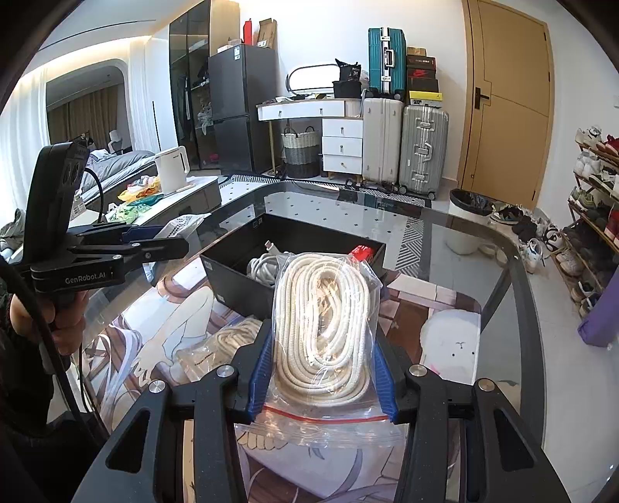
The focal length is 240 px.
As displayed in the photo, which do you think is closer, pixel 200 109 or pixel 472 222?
pixel 472 222

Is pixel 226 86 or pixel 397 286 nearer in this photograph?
pixel 397 286

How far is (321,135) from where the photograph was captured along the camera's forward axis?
192.7cm

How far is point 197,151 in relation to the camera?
7.668 feet

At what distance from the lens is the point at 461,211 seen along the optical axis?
971 millimetres

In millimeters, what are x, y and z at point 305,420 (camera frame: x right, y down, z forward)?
(-8, 73, 98)

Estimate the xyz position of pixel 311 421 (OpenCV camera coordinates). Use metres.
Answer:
(-0.005, 0.074, 0.098)

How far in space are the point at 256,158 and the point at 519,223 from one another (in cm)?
237.5

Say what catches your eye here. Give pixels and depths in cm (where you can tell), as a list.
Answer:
- bagged rope [323, 309]
- black box [240, 279]: 21.7 cm

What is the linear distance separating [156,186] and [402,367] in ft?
4.54

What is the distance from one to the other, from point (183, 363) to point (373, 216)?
1.506 feet

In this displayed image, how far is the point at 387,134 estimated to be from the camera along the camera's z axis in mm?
1536

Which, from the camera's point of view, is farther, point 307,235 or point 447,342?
point 307,235

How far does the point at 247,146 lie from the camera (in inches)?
78.67

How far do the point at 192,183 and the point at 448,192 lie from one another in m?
1.95

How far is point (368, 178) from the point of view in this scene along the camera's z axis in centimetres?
182.4

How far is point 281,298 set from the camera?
0.12 meters

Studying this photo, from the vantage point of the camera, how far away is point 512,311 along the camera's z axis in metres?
0.26
